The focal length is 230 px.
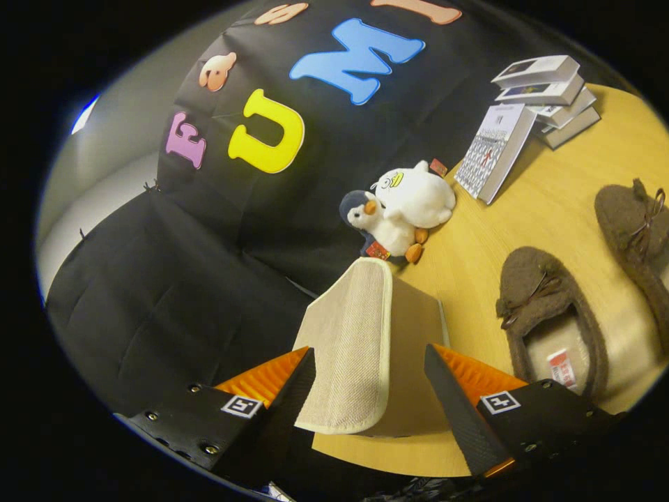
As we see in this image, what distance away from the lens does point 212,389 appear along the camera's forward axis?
0.245 feet

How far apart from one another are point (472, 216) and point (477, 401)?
42.5cm

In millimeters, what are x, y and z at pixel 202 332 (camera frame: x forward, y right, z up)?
(731, -528, -346)

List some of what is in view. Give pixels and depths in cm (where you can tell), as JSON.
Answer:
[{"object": "small penguin", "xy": [371, 224], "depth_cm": 51.7}, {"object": "wooden table", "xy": [544, 209], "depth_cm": 22.5}, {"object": "beige fabric storage box", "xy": [350, 341]}]

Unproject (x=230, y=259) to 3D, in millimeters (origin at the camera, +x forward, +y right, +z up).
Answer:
(1000, -493, -38)

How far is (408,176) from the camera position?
1.607ft

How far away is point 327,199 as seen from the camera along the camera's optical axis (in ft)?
2.588

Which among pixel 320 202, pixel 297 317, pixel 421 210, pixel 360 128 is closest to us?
pixel 421 210

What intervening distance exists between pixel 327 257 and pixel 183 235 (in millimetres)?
713

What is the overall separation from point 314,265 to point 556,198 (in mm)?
935

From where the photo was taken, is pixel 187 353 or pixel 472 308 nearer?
pixel 472 308

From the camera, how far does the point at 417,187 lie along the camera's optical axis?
0.464m

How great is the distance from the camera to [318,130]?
62.5 cm

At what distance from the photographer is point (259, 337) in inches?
33.28

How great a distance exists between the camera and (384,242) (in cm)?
51.8

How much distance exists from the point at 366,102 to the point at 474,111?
12.22 inches

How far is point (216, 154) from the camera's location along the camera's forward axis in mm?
773

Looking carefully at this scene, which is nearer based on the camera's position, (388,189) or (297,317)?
(388,189)
